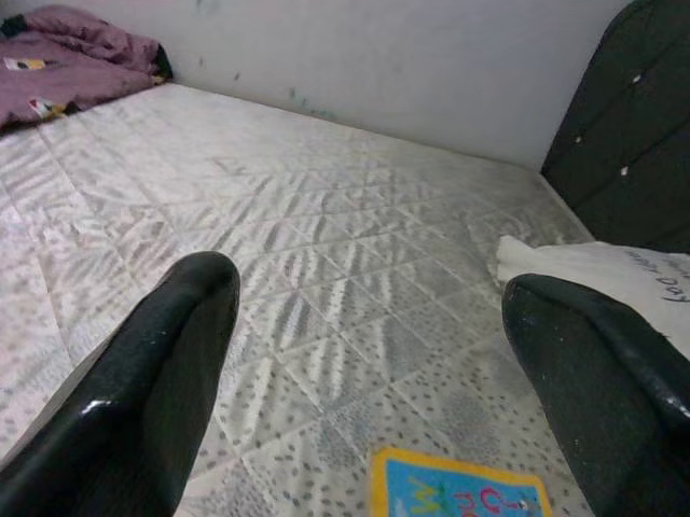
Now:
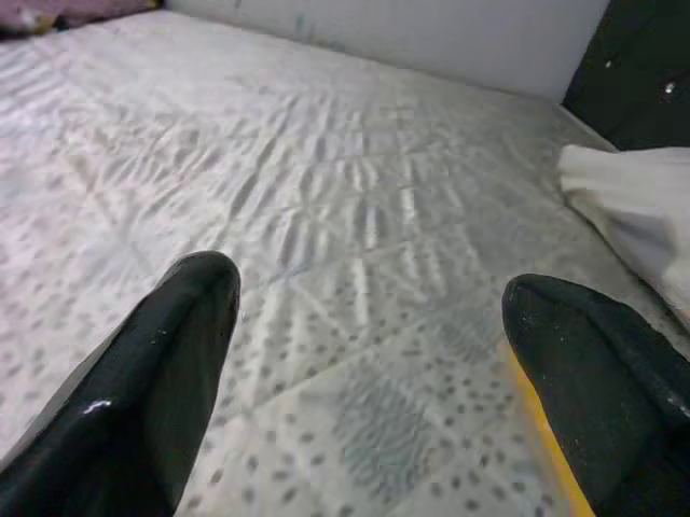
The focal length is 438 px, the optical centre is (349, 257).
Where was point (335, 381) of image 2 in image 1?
[206, 487]
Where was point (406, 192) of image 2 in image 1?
[340, 284]
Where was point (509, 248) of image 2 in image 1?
[422, 344]
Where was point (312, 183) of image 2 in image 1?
[250, 278]
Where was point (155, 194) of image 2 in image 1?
[105, 294]
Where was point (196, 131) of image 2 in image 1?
[161, 223]
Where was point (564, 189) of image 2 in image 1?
[498, 277]
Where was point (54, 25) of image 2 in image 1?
[64, 111]
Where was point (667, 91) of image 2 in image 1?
[623, 173]
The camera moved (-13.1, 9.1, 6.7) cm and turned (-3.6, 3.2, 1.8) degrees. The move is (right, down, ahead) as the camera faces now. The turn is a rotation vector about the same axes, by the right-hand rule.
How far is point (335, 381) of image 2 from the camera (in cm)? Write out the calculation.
In image 1: (206, 487)
Lens distortion: small
Corrected for the turn = (206, 487) rotated by (3.6, -3.2, -1.8) degrees = (190, 462)
Parallax in x = 190 - 335 = -145 px
Pixels from centre = 190 - 349 = -159 px
Depth = (focal length × move right - pixels from centre × move ahead) / parallax = (438 × (-13.1) - (-159) × 6.7) / (-145) = (-5737.8 - (-1065.3)) / (-145) = -4672.5 / (-145) = 32.2 cm
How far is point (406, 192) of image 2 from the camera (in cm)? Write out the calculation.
In image 1: (340, 284)
Lens distortion: small
Corrected for the turn = (340, 284) rotated by (3.6, -3.2, -1.8) degrees = (316, 257)
Parallax in x = 316 - 406 = -90 px
Pixels from centre = 316 - 349 = -33 px
Depth = (focal length × move right - pixels from centre × move ahead) / parallax = (438 × (-13.1) - (-33) × 6.7) / (-90) = (-5737.8 - (-221.1)) / (-90) = -5516.7 / (-90) = 61.3 cm
